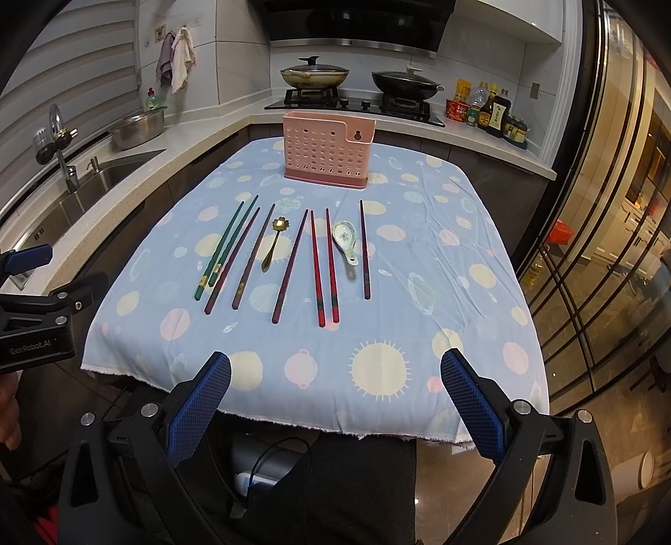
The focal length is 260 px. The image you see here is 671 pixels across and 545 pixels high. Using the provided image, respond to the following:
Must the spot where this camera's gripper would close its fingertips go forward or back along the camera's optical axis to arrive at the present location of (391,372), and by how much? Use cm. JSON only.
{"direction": "forward", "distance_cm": 13.4}

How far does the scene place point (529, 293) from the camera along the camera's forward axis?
4.002ft

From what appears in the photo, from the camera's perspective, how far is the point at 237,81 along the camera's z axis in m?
0.85

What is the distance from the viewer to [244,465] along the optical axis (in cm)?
36.9

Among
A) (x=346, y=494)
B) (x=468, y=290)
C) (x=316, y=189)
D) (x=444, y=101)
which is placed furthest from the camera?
(x=444, y=101)

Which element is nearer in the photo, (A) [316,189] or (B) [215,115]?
(A) [316,189]

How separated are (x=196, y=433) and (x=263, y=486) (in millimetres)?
409

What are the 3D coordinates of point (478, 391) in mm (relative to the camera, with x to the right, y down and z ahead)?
(51, 40, 79)

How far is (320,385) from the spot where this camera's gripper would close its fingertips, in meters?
0.14

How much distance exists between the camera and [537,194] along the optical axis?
2.851ft

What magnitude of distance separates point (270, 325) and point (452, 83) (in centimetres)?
154.1

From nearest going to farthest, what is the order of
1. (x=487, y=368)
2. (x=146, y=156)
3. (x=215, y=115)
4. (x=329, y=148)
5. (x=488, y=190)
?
(x=487, y=368) → (x=329, y=148) → (x=146, y=156) → (x=215, y=115) → (x=488, y=190)

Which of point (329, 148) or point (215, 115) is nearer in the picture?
point (329, 148)

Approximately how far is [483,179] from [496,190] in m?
0.09

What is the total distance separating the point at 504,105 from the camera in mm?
828

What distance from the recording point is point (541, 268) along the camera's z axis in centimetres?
112.6

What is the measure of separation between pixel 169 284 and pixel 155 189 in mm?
348

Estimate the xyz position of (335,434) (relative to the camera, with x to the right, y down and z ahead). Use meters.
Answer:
(-0.003, 0.187, 0.278)

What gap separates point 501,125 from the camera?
91.1cm

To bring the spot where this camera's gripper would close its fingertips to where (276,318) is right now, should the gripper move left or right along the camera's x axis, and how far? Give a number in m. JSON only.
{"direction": "left", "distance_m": 0.073}

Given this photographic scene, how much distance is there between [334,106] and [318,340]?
1.02m

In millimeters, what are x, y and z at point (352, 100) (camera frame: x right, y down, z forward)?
(75, -904, 1068)

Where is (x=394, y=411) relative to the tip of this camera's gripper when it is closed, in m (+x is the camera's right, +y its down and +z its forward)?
(0.059, 0.099, 0.114)

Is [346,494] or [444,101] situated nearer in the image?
[346,494]

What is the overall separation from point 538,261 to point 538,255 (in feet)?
0.18

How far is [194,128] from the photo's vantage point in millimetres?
729

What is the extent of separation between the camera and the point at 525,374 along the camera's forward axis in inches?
10.30
